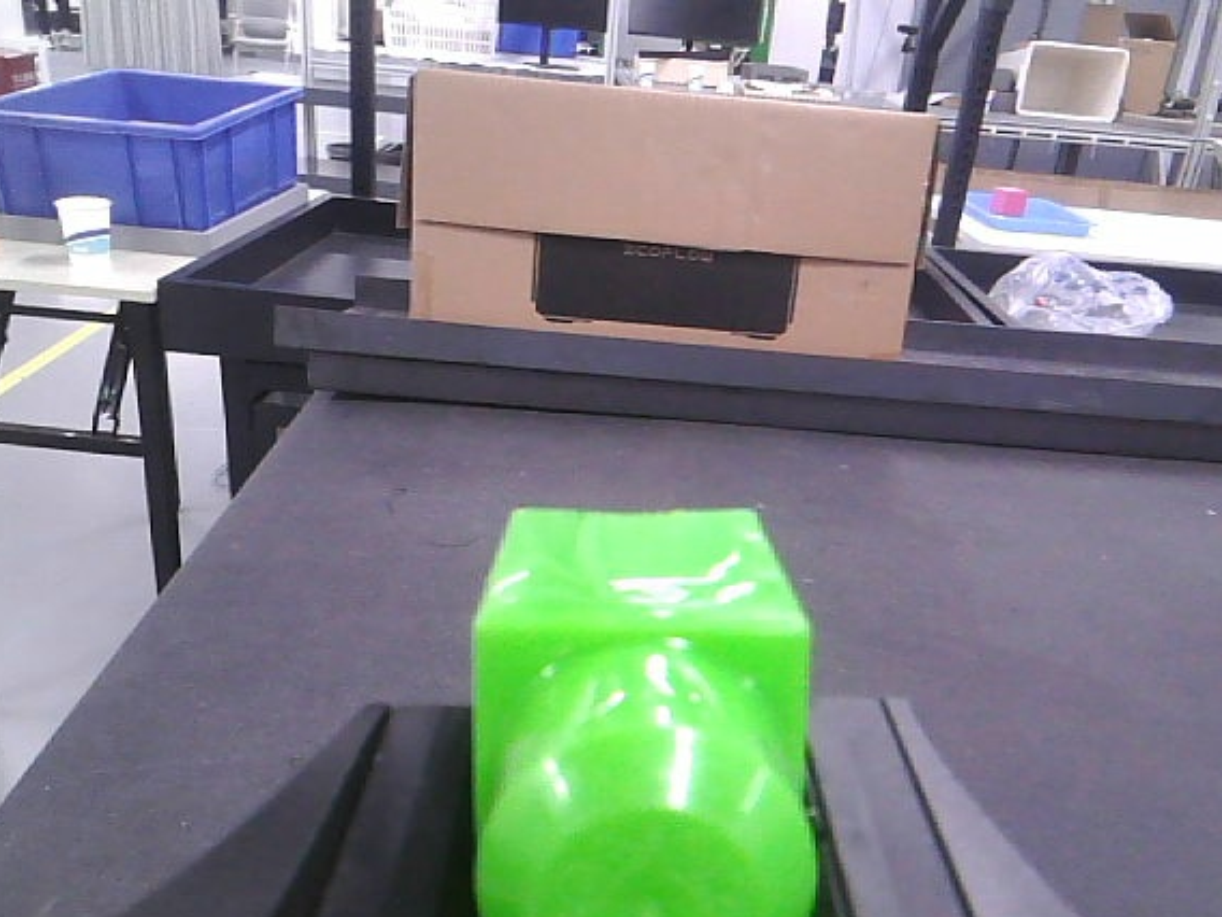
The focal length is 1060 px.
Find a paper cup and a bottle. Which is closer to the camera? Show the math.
Paper cup: pixel (84, 216), depth ≈ 139.0 cm
Bottle: pixel (648, 872), depth ≈ 8.2 cm
Depths: 8.2 < 139.0
Answer: bottle
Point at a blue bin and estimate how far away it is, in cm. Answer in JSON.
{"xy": [183, 151], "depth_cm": 143.6}
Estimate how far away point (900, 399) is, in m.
0.988
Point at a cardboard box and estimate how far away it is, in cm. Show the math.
Location: (581, 209)
Edges: (412, 192), (919, 239)
Size in pixels = √((919 − 412)² + (239 − 192)²) = 509 px
Real size ≈ 45.2 cm
Depth = focal length × real size / size in pixels = 1060 × 45.2 / 509 = 94.1 cm
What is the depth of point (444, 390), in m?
0.987
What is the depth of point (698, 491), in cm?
86.8
